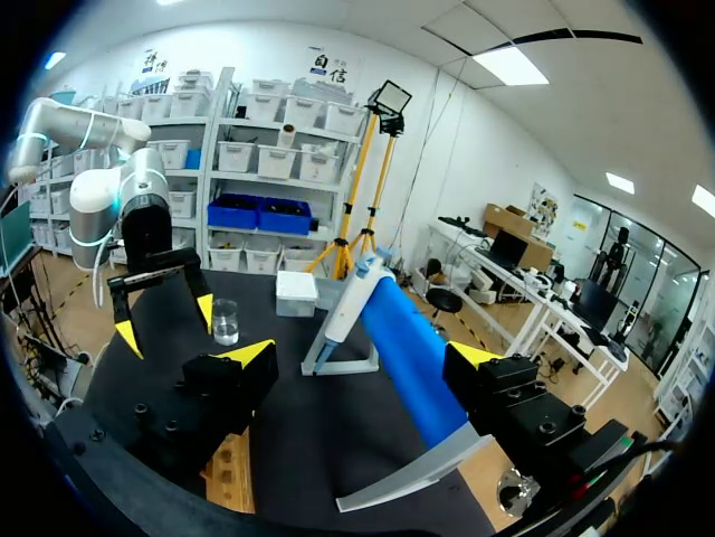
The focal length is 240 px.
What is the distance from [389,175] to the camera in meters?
2.402

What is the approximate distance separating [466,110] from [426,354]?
10.288ft

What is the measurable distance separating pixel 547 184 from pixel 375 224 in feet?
11.654

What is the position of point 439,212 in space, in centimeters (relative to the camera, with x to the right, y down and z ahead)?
(96.3, -62.5, 280.1)

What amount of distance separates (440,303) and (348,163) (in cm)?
146.3

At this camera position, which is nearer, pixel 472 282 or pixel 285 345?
pixel 285 345

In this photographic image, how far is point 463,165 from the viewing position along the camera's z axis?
8.590ft

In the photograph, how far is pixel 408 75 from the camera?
6.364 feet

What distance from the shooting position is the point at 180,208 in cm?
150.2

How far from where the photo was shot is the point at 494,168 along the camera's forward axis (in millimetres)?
2767

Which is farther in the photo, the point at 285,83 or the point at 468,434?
the point at 285,83

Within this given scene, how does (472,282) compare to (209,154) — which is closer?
(209,154)

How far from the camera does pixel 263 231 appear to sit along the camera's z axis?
5.632 ft

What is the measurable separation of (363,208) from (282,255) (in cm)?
99.4

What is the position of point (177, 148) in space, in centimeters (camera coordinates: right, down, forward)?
(-139.7, -85.6, 120.8)

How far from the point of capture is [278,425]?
1.006ft

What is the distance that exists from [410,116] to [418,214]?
115.1 centimetres

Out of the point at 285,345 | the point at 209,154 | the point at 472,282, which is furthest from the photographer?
the point at 472,282

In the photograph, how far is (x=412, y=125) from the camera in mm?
2221

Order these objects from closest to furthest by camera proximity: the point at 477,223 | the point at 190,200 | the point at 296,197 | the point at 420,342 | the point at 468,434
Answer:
the point at 468,434
the point at 420,342
the point at 190,200
the point at 296,197
the point at 477,223

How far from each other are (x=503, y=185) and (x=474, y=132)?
0.960 metres

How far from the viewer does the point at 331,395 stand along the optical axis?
396 millimetres

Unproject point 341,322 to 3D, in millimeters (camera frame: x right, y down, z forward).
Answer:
(-28, 81, 309)
